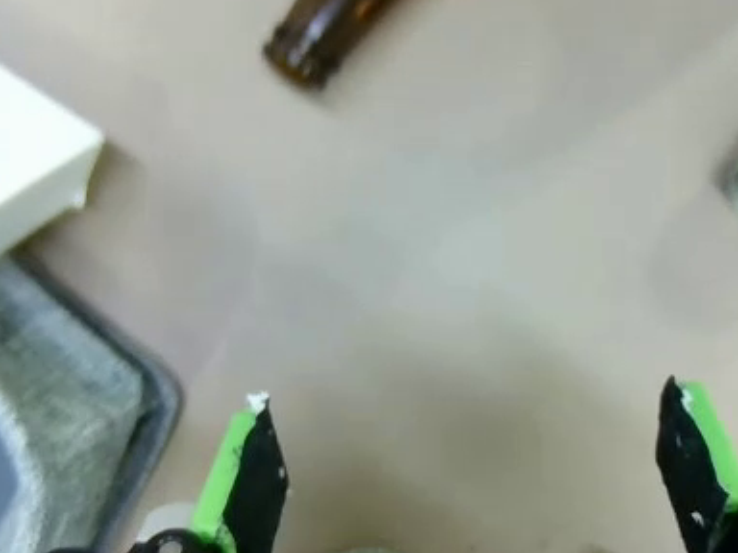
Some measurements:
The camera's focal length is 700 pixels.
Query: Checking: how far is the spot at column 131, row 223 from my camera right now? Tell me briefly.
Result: Looks like 19.0 centimetres.
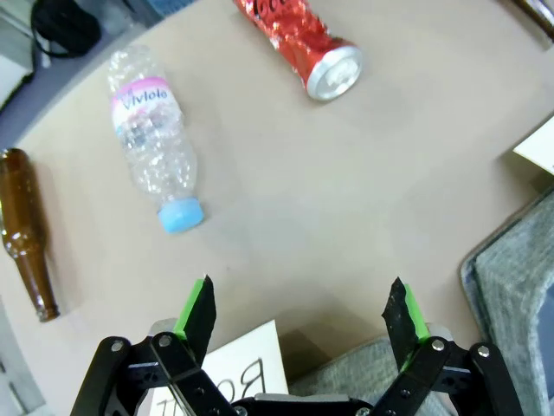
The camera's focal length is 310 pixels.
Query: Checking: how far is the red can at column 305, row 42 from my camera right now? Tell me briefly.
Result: Looks like 17.3 centimetres.
